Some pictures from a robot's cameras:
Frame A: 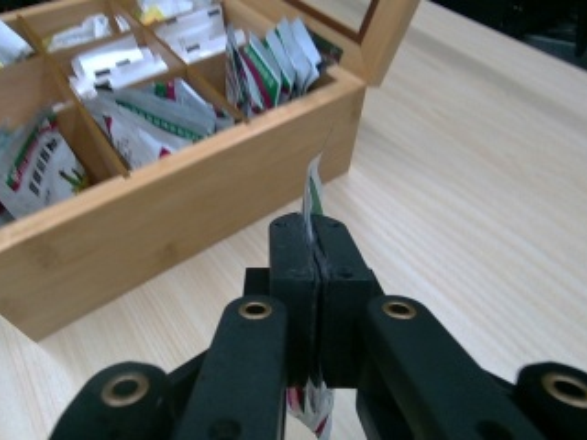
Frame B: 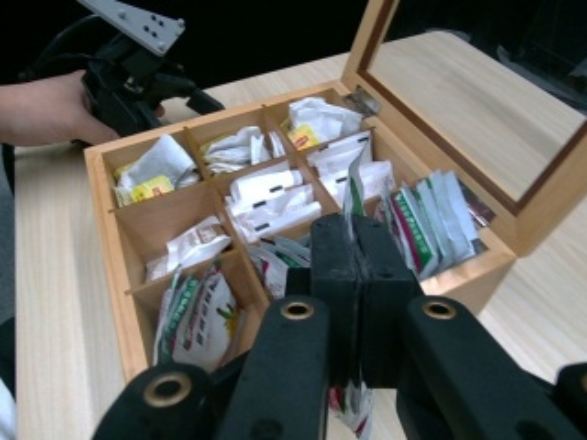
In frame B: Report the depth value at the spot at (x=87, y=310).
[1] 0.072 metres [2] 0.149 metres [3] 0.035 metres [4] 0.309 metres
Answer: 4
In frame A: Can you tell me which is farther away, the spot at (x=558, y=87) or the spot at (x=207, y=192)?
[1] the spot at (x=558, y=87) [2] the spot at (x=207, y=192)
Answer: 1
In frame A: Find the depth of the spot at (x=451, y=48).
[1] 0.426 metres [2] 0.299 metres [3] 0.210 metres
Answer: 1
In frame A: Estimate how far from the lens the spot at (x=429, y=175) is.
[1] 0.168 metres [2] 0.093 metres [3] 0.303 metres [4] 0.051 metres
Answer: 3
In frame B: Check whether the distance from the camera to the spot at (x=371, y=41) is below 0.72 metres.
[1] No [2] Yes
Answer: 2
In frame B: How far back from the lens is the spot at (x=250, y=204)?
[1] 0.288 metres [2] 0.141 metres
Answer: 1
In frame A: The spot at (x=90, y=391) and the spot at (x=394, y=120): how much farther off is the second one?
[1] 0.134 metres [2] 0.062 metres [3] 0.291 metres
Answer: 3
